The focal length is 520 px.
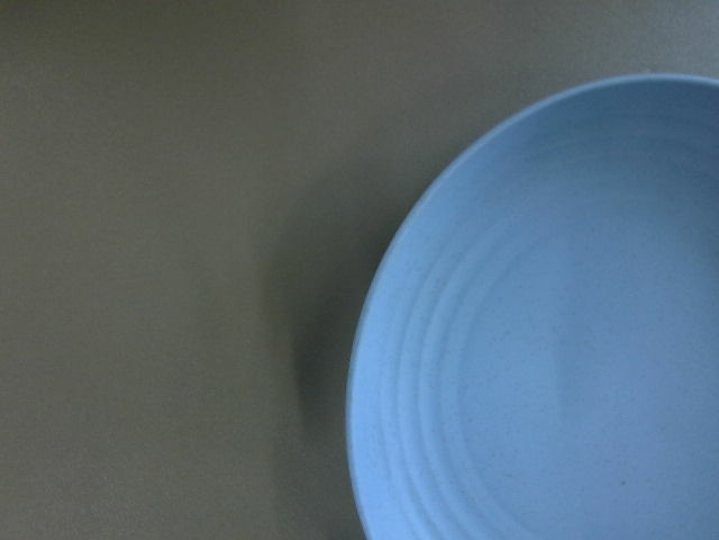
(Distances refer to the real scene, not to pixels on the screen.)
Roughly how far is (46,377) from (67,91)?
0.324ft

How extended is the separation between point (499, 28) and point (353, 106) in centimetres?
6.5

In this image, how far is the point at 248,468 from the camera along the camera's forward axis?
0.190m

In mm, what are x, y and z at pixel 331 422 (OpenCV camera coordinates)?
(-10, 55, 194)

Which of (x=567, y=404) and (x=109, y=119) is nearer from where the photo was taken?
(x=109, y=119)

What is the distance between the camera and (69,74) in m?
0.179

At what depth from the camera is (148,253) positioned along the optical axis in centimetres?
18.4

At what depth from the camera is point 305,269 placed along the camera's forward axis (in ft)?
0.627

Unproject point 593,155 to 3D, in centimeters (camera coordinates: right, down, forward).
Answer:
(8.8, -4.4, 19.7)

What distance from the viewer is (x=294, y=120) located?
0.622ft

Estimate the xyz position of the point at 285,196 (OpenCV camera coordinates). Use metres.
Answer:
(-0.027, -0.028, 0.190)

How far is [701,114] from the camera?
19.1 centimetres

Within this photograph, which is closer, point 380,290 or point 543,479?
point 380,290

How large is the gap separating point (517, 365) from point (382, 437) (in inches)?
2.30

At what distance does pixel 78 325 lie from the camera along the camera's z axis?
181 mm

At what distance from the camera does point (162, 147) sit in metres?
0.184

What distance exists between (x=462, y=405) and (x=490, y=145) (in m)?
0.095

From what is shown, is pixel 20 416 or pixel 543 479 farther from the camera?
pixel 543 479

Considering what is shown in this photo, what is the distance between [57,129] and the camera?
0.179m

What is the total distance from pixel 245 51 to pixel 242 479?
0.154 m

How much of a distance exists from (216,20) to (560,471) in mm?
211
